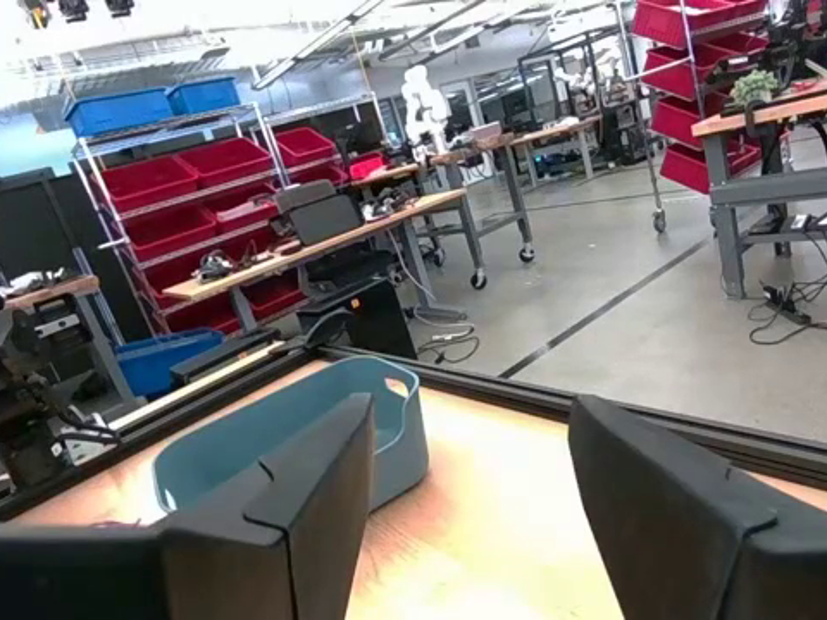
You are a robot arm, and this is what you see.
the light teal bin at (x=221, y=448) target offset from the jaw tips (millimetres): left 167, down 199, forward 280
